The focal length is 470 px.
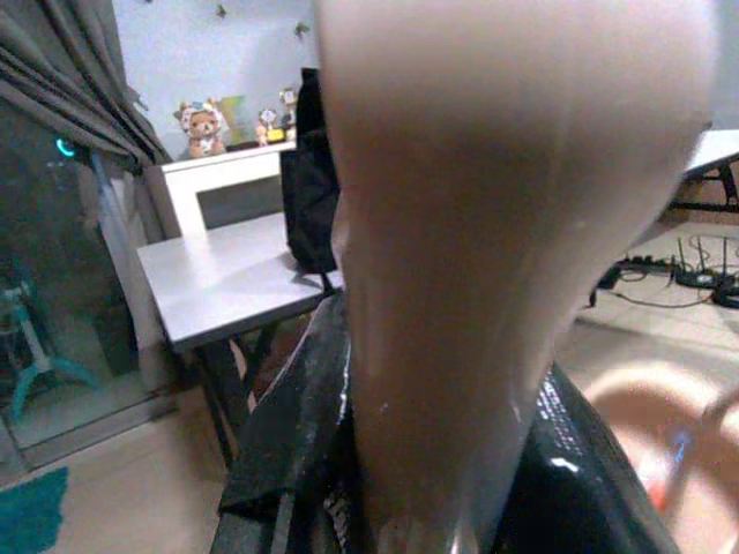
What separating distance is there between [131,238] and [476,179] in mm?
1394

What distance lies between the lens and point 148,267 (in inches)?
32.77

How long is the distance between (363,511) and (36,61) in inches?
53.65

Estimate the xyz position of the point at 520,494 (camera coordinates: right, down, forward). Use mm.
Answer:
(19, 27, 59)

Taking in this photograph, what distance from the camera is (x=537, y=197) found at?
5.5 centimetres

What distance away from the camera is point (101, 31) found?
1.13 m

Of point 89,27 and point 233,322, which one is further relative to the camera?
point 89,27

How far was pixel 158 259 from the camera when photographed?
87.1 cm

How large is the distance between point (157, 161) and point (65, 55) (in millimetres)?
305

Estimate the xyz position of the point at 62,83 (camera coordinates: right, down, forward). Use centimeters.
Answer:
(-73.5, -46.9, 110.2)

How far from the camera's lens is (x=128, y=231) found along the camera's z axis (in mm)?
1266

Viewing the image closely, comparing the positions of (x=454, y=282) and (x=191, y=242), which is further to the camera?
(x=191, y=242)

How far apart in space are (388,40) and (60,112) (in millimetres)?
1378

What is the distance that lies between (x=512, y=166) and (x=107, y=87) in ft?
4.55

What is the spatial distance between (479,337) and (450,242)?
0.01 meters

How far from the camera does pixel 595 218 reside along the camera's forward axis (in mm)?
58

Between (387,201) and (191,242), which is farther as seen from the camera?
(191,242)

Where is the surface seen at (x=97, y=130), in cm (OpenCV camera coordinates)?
(-69.1, -37.7, 116.8)

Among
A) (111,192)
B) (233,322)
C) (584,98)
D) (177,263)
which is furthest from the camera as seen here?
(111,192)

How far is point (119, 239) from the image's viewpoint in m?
1.27

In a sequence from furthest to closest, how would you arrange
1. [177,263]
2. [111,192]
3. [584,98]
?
[111,192] → [177,263] → [584,98]

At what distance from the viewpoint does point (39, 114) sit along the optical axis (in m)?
1.11

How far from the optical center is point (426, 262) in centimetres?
6.1
